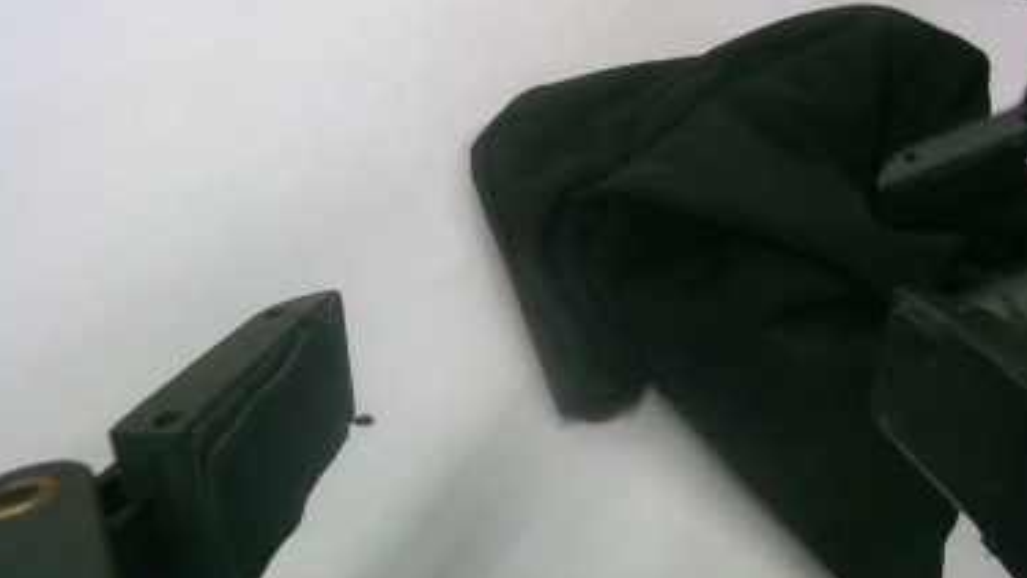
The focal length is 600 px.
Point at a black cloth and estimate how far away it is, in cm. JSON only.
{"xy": [707, 258], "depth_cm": 16.7}
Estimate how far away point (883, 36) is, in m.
0.178
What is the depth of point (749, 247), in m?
0.160
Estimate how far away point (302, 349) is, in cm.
8.0
